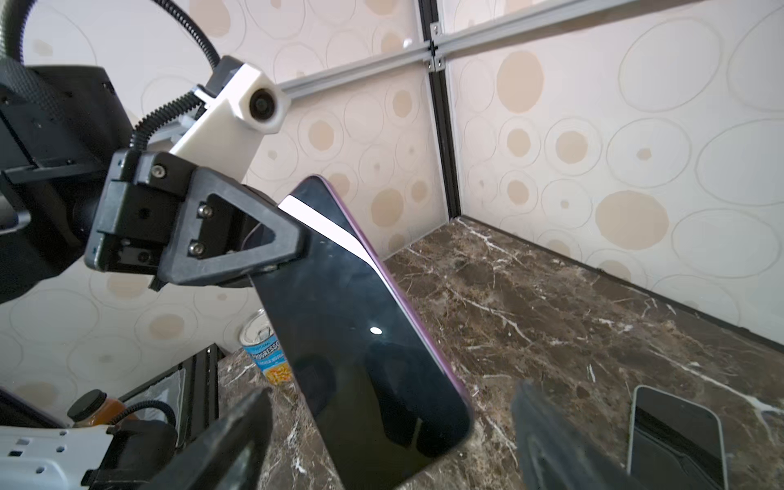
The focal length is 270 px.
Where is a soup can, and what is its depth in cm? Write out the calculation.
Pixel: (259, 342)
Edges: (248, 318), (279, 383)
Size in the image = sqrt((279 - 248)^2 + (383 - 318)^2) = 72 px
Real size: about 12.2 cm
Depth = focal length * real size / size in the image = 270 * 12.2 / 72 = 45.8 cm
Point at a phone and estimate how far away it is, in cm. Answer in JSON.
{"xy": [382, 390], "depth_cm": 12.4}
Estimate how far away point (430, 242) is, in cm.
75.3
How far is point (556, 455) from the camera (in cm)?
6.8
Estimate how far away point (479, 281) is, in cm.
59.1
